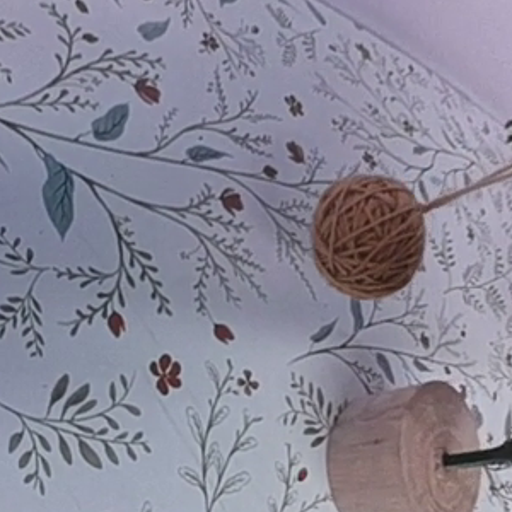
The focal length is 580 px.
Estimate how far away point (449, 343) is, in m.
0.390
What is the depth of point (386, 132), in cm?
42.2
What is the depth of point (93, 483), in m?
0.220
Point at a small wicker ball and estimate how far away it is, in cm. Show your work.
Position in the image: (371, 222)
Edge pixels: (368, 176), (368, 299)
Size in pixels = 299 - 176 = 123 px
Real size ≈ 5.0 cm
Depth = focal length × real size / size in pixels = 580 × 5.0 / 123 = 23.6 cm
